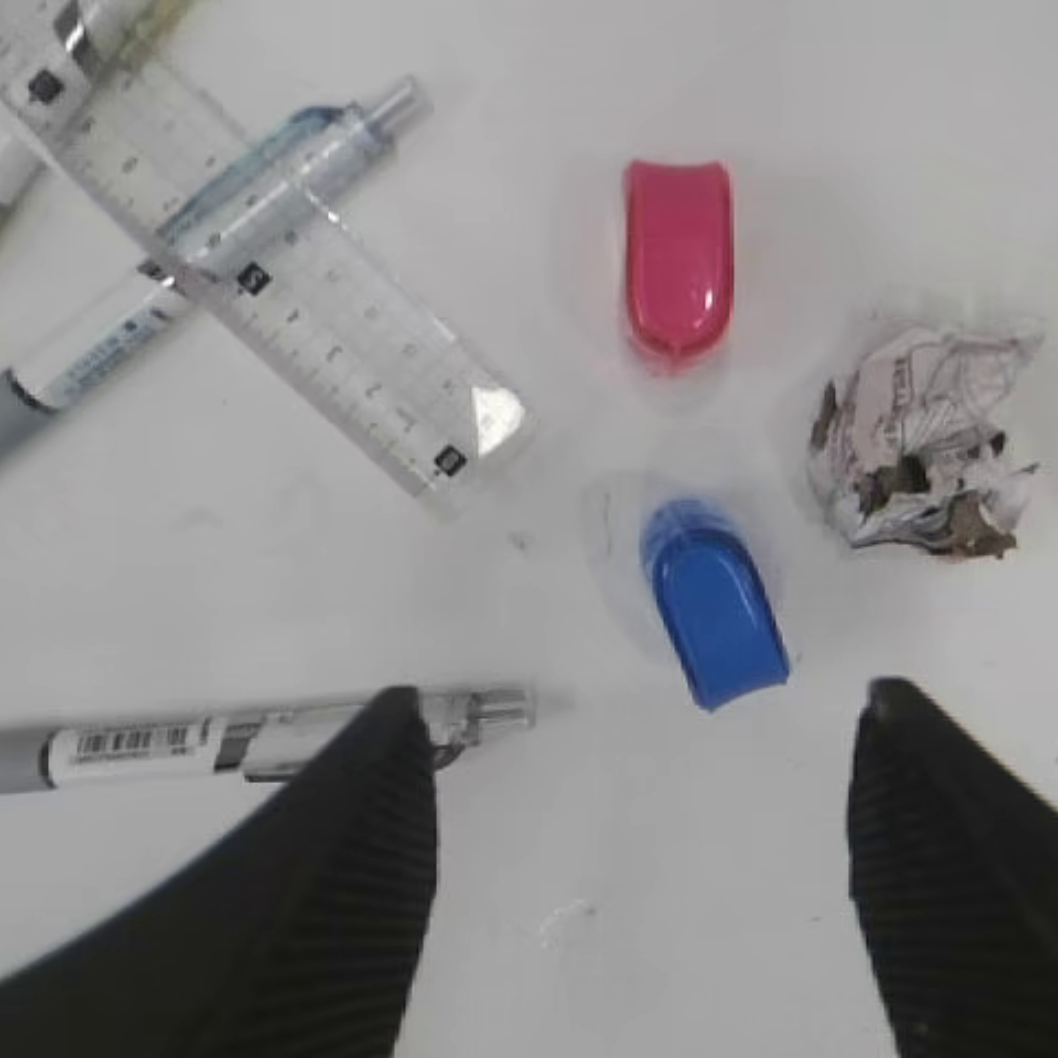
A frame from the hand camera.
If the arm must approach the blue pencil sharpener at column 713, row 605 from the side without crossing over the crumpled paper ball in the image, should it come from the left or right?
left
If you pull the crumpled paper ball toward the centre of the photo, on which side of it are you, right or left?
left
Splitting the image down the middle and listing items per half, on which half's list, left or right, does the blue pencil sharpener at column 713, row 605 not appear?
left
Picture a shutter sliding down over the image from the top. Which gets covered first: the pink sharpener at column 675, row 256 or the crumpled paper ball?
the pink sharpener
